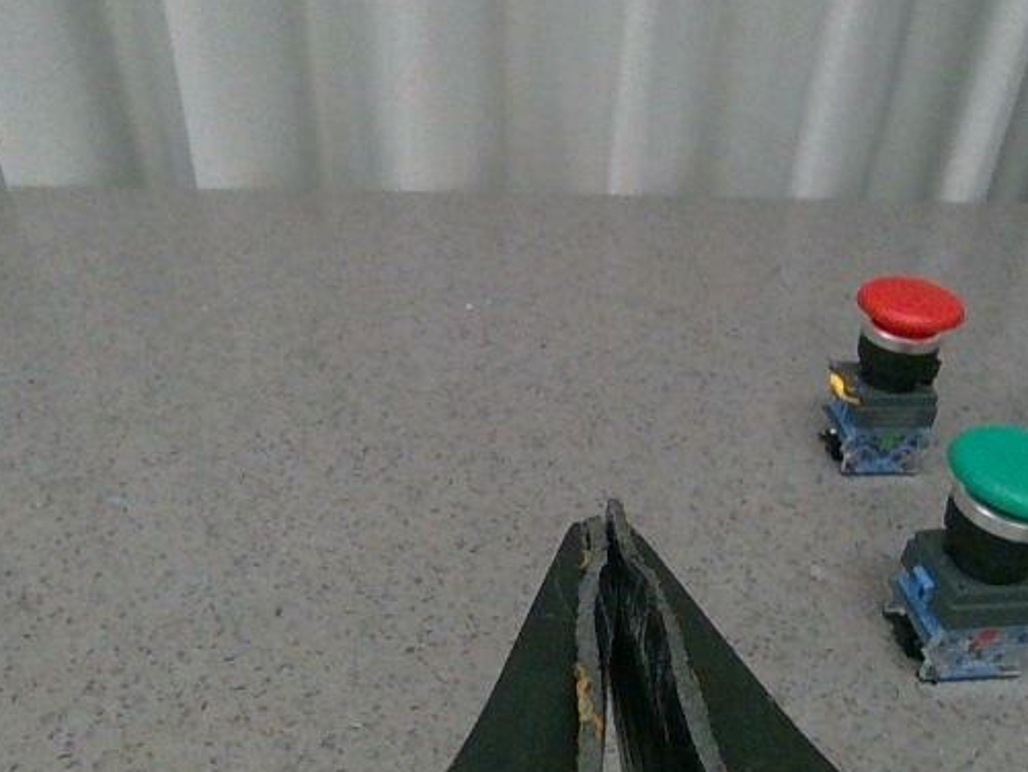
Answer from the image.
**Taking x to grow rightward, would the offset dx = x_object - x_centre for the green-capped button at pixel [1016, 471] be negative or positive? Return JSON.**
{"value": "positive"}

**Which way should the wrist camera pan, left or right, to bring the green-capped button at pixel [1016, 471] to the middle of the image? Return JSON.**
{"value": "right"}

